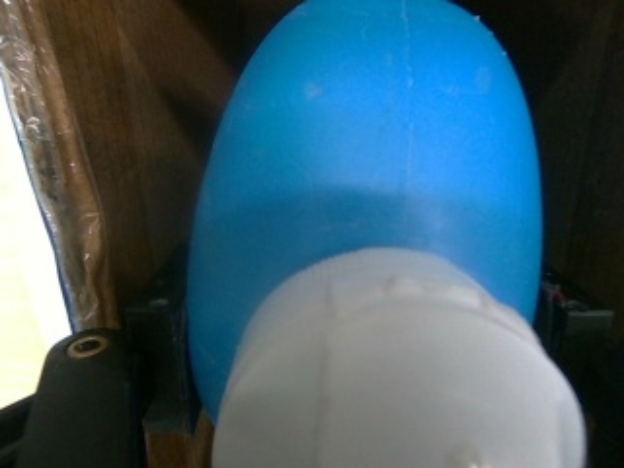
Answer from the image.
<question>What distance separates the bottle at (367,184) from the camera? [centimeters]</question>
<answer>approximately 7.6 centimeters</answer>
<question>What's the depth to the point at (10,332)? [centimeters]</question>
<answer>approximately 28.0 centimeters</answer>
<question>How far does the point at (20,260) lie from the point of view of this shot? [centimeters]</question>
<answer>approximately 26.1 centimeters</answer>
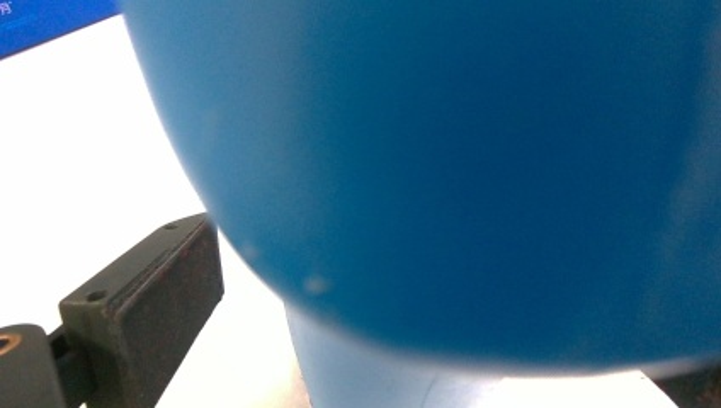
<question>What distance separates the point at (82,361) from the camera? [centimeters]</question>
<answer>approximately 6.1 centimeters</answer>
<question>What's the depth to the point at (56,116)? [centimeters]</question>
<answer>approximately 23.9 centimeters</answer>
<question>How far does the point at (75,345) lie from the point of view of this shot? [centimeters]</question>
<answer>approximately 6.2 centimeters</answer>
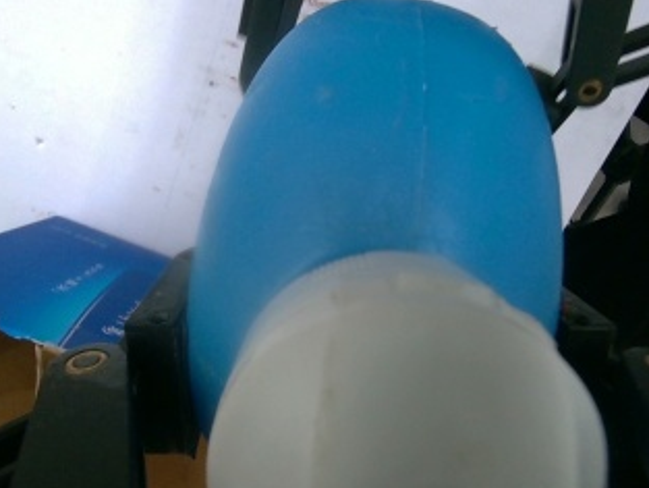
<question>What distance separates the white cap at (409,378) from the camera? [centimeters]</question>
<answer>approximately 5.7 centimeters</answer>
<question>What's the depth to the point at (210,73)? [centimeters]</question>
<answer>approximately 33.2 centimeters</answer>
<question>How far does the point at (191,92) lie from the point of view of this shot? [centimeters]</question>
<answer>approximately 33.6 centimeters</answer>
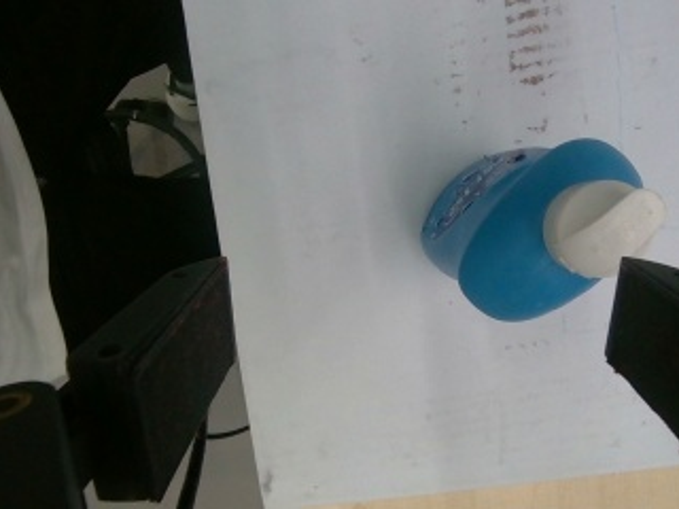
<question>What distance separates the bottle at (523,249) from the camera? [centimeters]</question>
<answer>approximately 16.8 centimeters</answer>
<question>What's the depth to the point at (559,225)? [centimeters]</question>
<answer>approximately 14.6 centimeters</answer>
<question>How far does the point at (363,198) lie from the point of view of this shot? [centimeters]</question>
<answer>approximately 33.6 centimeters</answer>
